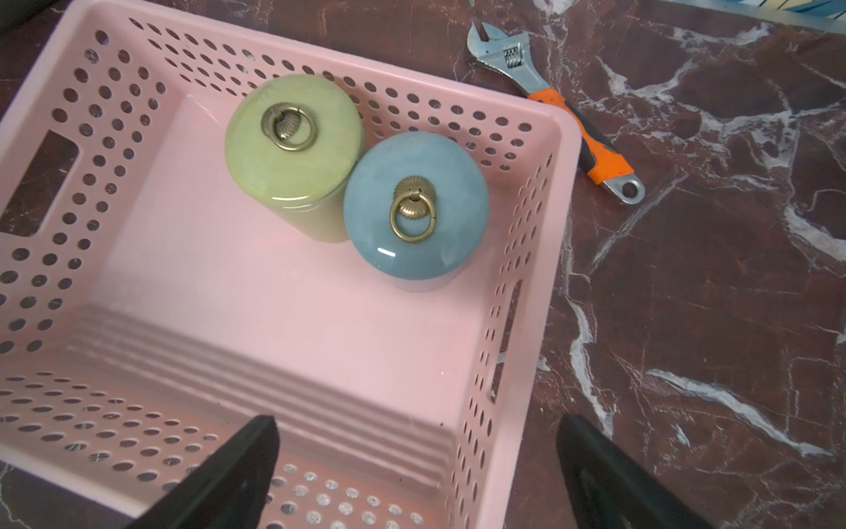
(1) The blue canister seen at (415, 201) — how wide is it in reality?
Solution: Approximately 7.8 cm.
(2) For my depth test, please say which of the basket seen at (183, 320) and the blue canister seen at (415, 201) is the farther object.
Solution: the basket
